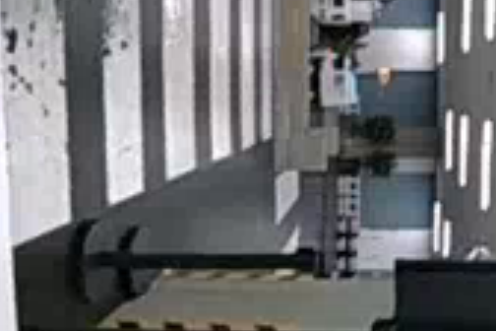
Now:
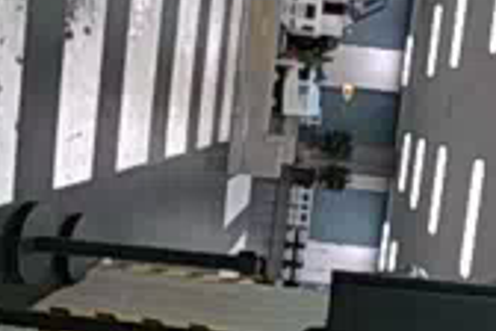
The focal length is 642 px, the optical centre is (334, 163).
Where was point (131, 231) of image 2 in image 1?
[187, 239]
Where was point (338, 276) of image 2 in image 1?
[400, 265]
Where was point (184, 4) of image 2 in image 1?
[214, 7]
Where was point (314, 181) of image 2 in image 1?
[360, 170]
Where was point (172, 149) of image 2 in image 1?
[218, 153]
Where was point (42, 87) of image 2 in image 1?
[87, 105]
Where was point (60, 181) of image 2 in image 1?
[114, 196]
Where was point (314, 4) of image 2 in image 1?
out of view
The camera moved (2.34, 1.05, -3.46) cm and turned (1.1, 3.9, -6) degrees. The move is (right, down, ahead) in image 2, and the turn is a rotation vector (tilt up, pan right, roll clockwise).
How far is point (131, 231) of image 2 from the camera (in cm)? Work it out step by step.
Match in image 1: (187, 239)
Lens distortion: small
Corrected for the turn = (187, 239) rotated by (-1.1, -3.9, 6) degrees = (132, 235)
Disparity in y = 235 - 231 = 4 px, too small to triangulate
Depth by eye ≈ 375.7 cm
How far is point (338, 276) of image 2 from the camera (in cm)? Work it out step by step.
Match in image 1: (400, 265)
Lens distortion: small
Corrected for the turn = (400, 265) rotated by (-1.1, -3.9, 6) degrees = (345, 281)
Disparity in x = 345 - 338 = 7 px, too small to triangulate
Depth by eye ≈ 184.9 cm
